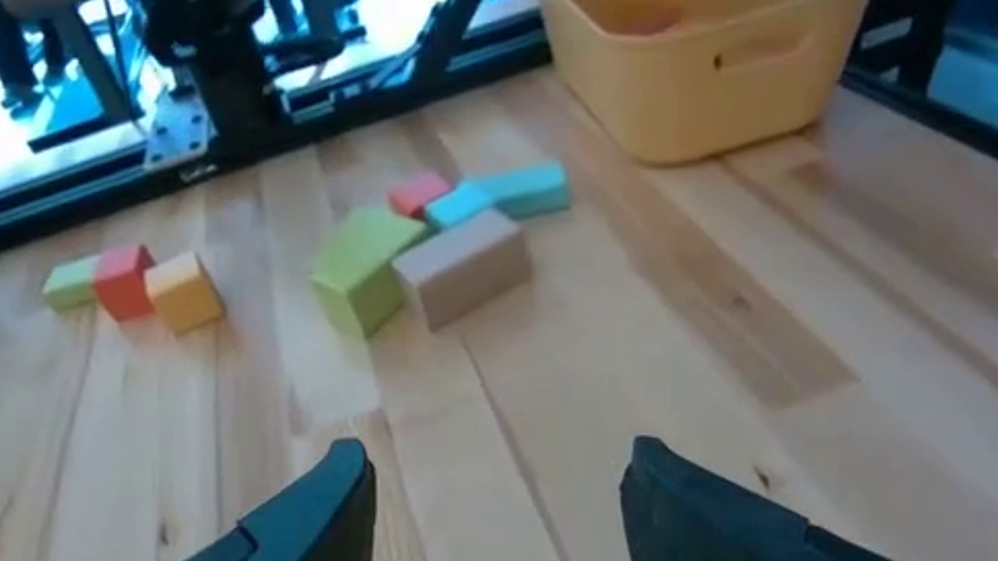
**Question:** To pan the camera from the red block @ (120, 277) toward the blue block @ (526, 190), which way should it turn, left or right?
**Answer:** Right

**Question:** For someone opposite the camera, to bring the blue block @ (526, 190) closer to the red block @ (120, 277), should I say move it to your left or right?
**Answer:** Right

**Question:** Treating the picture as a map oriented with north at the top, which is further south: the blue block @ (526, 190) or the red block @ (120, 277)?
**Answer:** The red block

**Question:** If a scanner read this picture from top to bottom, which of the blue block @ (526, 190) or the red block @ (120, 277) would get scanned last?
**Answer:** The red block

